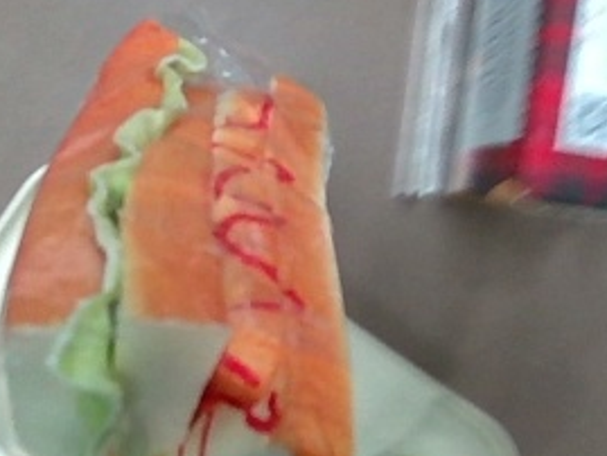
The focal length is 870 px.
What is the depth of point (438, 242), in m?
0.402
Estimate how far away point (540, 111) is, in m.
0.290
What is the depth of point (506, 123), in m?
0.312
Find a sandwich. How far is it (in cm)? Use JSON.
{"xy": [174, 337], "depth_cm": 11.8}
